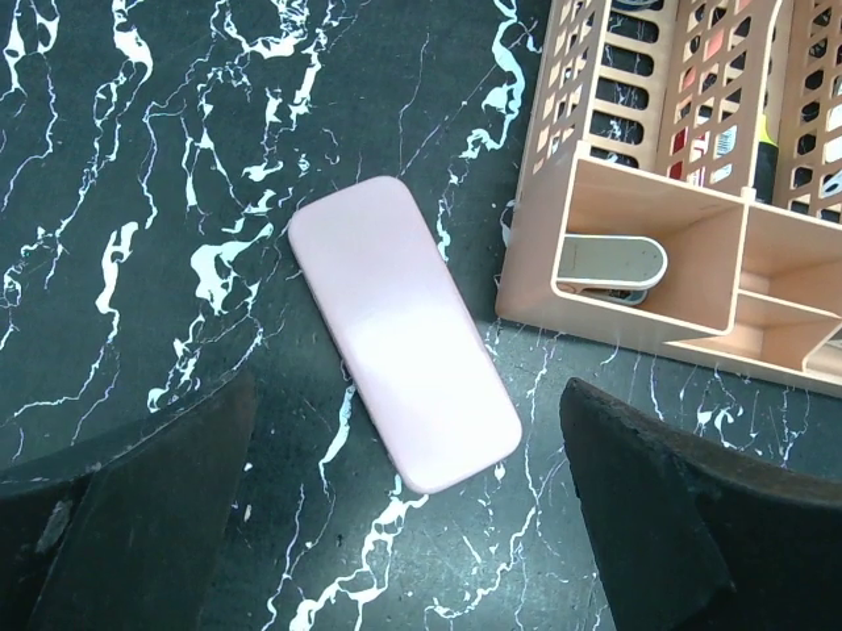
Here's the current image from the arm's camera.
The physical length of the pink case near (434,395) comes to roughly 16.0 centimeters.
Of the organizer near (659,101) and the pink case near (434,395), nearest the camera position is the pink case.
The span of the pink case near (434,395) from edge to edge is 6.7 centimeters.
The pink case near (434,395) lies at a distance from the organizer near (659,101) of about 23.5 centimeters.
